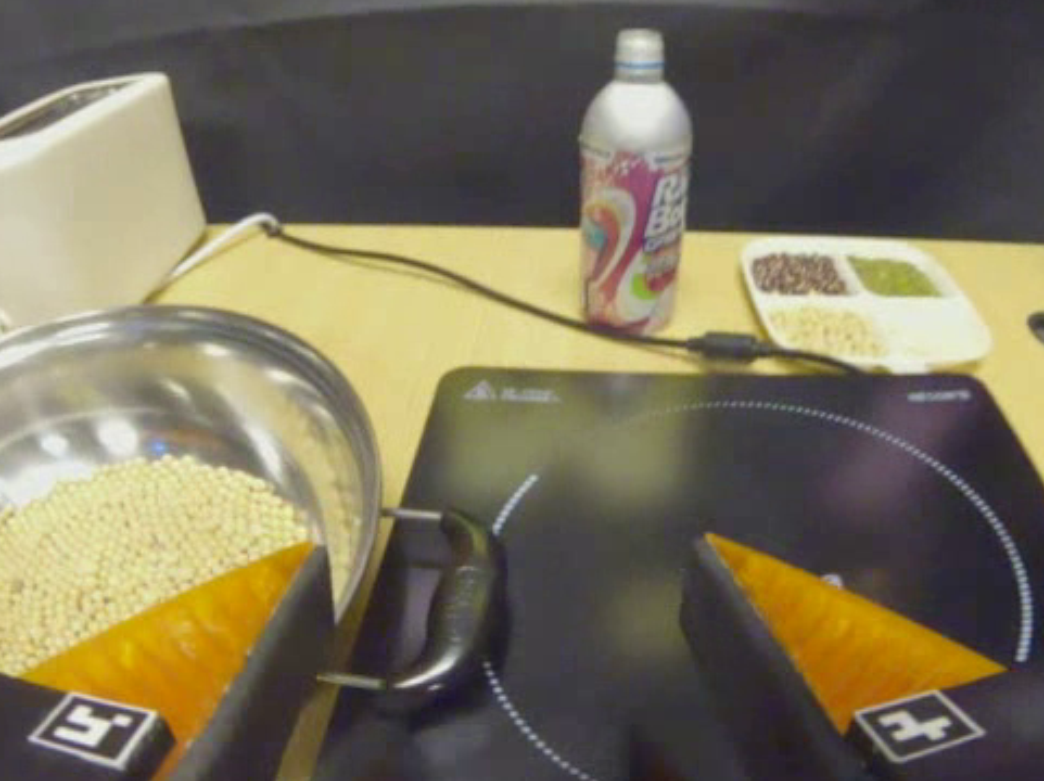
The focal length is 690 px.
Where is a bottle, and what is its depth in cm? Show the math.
Pixel: (634, 183)
Endpoints: (580, 182), (689, 182)
Span in pixels = 689 - 580 = 109 px
Physical span ≈ 6.5 cm
Depth = focal length * physical span / span in pixels = 690 * 6.5 / 109 = 41.1 cm
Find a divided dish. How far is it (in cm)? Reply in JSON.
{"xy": [864, 296], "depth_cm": 44.0}
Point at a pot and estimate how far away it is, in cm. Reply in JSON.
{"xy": [57, 408], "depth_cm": 31.8}
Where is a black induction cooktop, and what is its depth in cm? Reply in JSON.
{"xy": [817, 491], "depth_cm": 25.5}
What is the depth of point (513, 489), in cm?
27.2
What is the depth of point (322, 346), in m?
0.45
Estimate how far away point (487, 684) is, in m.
0.19
